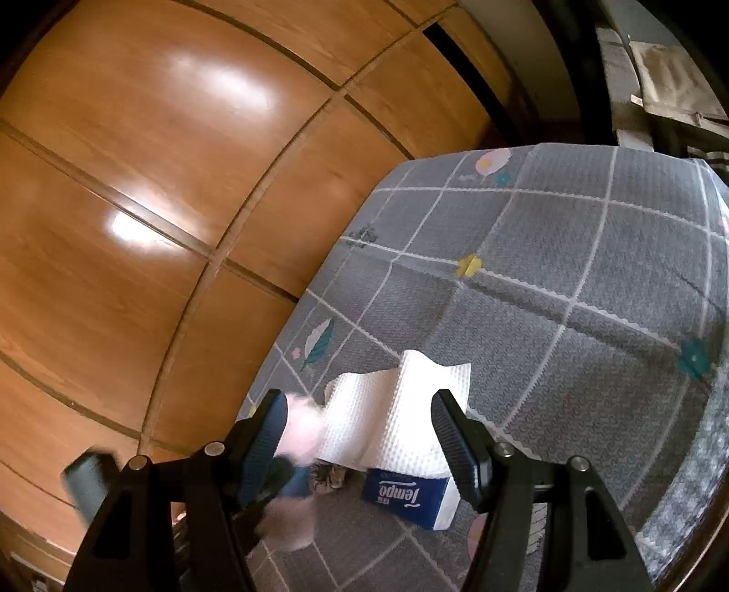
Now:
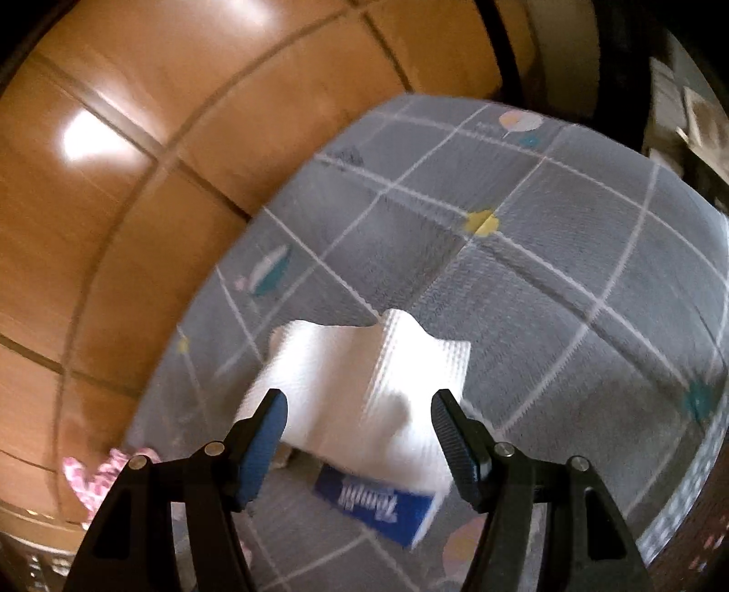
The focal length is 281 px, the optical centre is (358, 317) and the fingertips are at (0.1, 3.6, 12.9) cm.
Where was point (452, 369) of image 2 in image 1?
[458, 387]
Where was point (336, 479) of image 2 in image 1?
[375, 483]
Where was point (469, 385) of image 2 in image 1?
[473, 397]
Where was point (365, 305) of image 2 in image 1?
[392, 354]
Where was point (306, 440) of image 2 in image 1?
[354, 461]
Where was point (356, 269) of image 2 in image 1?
[383, 328]
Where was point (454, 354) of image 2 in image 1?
[459, 375]
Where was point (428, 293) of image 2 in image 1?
[437, 334]
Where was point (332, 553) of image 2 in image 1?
[378, 555]
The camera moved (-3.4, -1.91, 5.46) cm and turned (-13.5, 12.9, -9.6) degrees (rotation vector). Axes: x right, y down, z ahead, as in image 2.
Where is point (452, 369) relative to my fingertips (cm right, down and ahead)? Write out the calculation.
Match in image 1: (458, 387)
Lens distortion: small
With the camera's turn undone = (458, 387) rotated by (13.5, -12.9, 9.6) degrees = (382, 327)
Parallax in x = 382 − 452 = -70 px
Pixels from centre = 382 − 358 = 24 px
Depth = (focal length × move right − pixels from centre × move ahead) / parallax = (281 × (-3.4) − 24 × 5.46) / (-70) = (-955.4 − 131.04) / (-70) = -1086.44 / (-70) = 15.5 cm
Right of the camera ≈ 5.5 cm
Down from the camera ≈ 3.1 cm
Offset = (right, down, depth) − fingertips = (5.5, 3.1, 15.5) − (0.1, 3.6, 12.9) = (5.4, -0.5, 2.6) cm
Between the fingers? no
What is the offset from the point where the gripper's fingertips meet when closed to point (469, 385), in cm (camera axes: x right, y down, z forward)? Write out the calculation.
Match in image 1: (473, 397)
Lens distortion: small
With the camera's turn undone = (473, 397) rotated by (13.5, -12.9, 9.6) degrees = (393, 337)
Parallax in x = 393 − 469 = -76 px
Pixels from centre = 393 − 358 = 35 px
Depth = (focal length × move right − pixels from centre × move ahead) / parallax = (281 × (-3.4) − 35 × 5.46) / (-76) = (-955.4 − 191.1) / (-76) = -1146.5 / (-76) = 15.1 cm
Right of the camera ≈ 6.5 cm
Down from the camera ≈ 3.9 cm
Offset = (right, down, depth) − fingertips = (6.5, 3.9, 15.1) − (0.1, 3.6, 12.9) = (6.4, 0.3, 2.2) cm
Between the fingers? no
